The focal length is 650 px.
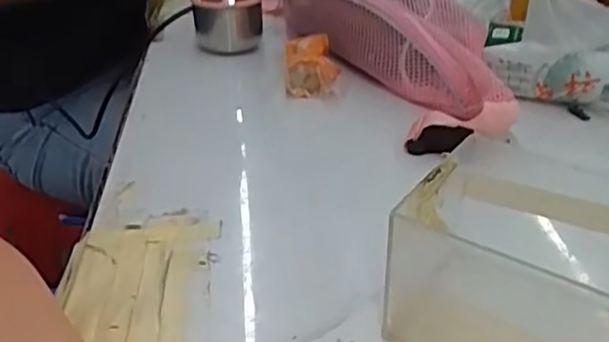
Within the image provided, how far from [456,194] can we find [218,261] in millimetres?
133

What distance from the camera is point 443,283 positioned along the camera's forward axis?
1.123 ft

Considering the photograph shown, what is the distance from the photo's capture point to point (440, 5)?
573 millimetres

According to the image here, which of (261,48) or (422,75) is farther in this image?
(261,48)

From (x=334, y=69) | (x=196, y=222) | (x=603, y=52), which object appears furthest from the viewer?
(x=334, y=69)

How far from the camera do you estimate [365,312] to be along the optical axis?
321 mm

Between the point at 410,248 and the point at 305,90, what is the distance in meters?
0.225

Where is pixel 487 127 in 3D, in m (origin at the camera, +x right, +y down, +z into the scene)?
(0.124, -0.029, 0.436)

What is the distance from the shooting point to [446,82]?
0.509 meters

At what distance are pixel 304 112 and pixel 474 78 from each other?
13.2cm

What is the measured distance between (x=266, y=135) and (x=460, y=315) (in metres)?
0.210

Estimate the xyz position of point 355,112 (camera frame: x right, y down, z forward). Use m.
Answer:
(0.040, -0.045, 0.506)

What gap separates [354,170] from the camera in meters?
0.449

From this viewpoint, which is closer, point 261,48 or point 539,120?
point 539,120

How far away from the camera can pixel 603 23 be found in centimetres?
49.5

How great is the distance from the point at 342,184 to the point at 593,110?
0.226m

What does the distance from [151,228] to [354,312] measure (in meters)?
0.131

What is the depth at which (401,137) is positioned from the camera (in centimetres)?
47.0

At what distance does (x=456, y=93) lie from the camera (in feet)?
1.650

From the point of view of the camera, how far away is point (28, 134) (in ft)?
2.883

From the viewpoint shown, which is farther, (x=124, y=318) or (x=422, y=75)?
(x=422, y=75)

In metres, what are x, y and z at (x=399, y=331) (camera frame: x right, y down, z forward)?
(0.045, 0.076, 0.306)

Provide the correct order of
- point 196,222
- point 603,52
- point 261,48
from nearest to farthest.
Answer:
point 196,222 < point 603,52 < point 261,48
